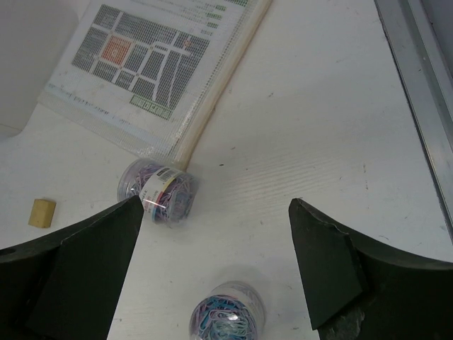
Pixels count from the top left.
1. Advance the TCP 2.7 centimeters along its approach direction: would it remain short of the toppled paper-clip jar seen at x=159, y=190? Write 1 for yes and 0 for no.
1
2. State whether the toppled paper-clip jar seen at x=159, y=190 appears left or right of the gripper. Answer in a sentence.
With the gripper as reference, the toppled paper-clip jar seen at x=159, y=190 sits to the left.
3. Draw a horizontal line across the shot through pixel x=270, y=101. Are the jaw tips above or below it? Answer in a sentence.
In the shot, the jaw tips are below pixel x=270, y=101.
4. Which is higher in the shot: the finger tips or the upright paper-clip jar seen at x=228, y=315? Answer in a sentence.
The finger tips are higher in the shot.
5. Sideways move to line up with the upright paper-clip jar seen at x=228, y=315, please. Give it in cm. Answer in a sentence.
Measured left/right from the fingertips, the upright paper-clip jar seen at x=228, y=315 sits 0.8 centimeters right.
